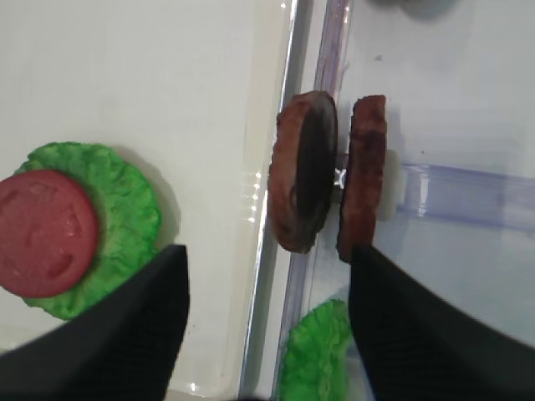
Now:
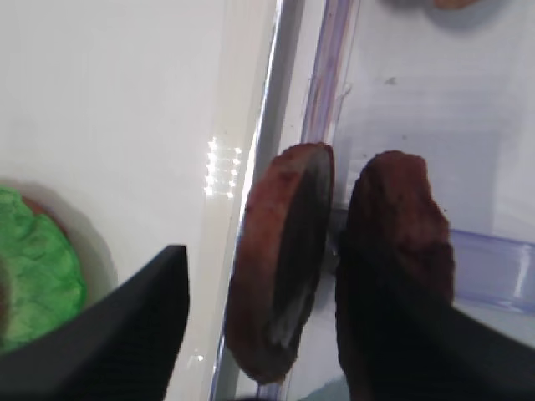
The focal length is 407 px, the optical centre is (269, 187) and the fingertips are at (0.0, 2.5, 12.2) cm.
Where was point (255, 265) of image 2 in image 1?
[284, 153]
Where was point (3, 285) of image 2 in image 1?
[100, 215]
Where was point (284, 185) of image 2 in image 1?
[301, 107]
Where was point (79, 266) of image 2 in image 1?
[156, 199]
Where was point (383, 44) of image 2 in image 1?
[372, 32]
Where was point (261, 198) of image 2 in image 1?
[286, 115]
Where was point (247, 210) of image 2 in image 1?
[278, 124]
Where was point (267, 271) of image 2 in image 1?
[291, 156]
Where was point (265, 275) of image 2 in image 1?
[290, 158]
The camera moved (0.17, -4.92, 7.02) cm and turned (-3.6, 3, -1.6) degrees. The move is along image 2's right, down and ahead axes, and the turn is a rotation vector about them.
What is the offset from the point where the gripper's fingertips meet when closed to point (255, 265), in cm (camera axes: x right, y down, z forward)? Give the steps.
Match in image 1: (284, 153)
Lens distortion: small
With the camera's turn undone = (284, 153) rotated by (3.6, -3, 1.6) degrees = (264, 127)
Parallax in y = 127 - 265 = -138 px
Pixels from centre = 127 - 187 = -60 px
Depth = (focal length * move down - pixels from centre * move ahead) / parallax = (407 * (-4.92) - (-60) * 7.02) / (-138) = (-2002.44 - (-421.2)) / (-138) = -1581.24 / (-138) = 11.5 cm
Right of the camera = (x - centre x) * depth / focal length = (255 - 269) * 11.5 / 407 = -0.4 cm
Down from the camera = (y - centre y) * depth / focal length = (265 - 187) * 11.5 / 407 = 2.2 cm
From the fingertips = (right, down, depth) - fingertips = (-0.4, 2.2, 11.5) - (0.0, 2.5, 12.2) = (-0.4, -0.3, -0.7) cm
Would the fingertips close on that exact spot? yes
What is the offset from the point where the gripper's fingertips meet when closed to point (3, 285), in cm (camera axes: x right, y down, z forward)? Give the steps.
Match in image 1: (100, 215)
Lens distortion: small
With the camera's turn undone = (100, 215) rotated by (3.6, -3, 1.6) degrees = (74, 185)
Parallax in y = 185 - 285 = -100 px
Pixels from centre = 185 - 187 = -2 px
Depth = (focal length * move down - pixels from centre * move ahead) / parallax = (407 * (-4.92) - (-2) * 7.02) / (-100) = (-2002.44 - (-14.04)) / (-100) = -1988.4 / (-100) = 19.9 cm
Right of the camera = (x - centre x) * depth / focal length = (3 - 269) * 19.9 / 407 = -13.0 cm
Down from the camera = (y - centre y) * depth / focal length = (285 - 187) * 19.9 / 407 = 4.8 cm
From the fingertips = (right, down, depth) - fingertips = (-13.0, 4.8, 19.9) - (0.0, 2.5, 12.2) = (-13.0, 2.3, 7.7) cm
Would the fingertips close on that exact spot? no
